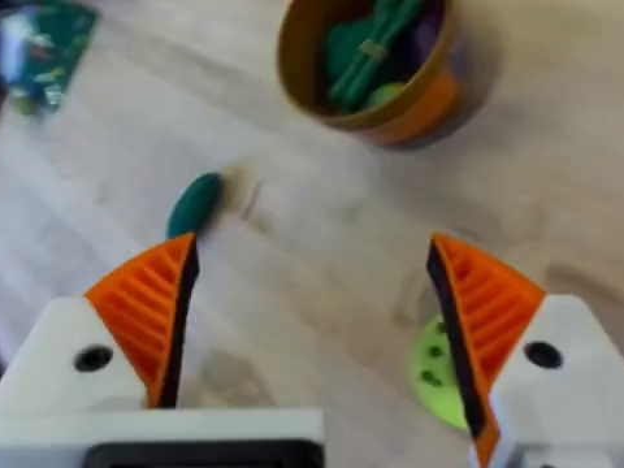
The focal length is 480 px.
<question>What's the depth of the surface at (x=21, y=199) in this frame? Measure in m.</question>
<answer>About 0.750 m</answer>
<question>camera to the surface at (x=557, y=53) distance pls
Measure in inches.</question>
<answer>About 14.2 in</answer>
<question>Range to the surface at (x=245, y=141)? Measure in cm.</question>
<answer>About 51.8 cm</answer>
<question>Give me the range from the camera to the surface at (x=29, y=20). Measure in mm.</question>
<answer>About 735 mm</answer>
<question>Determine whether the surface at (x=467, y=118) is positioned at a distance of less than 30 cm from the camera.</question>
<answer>No</answer>
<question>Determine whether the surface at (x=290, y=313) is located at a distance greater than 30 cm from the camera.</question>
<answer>Yes</answer>
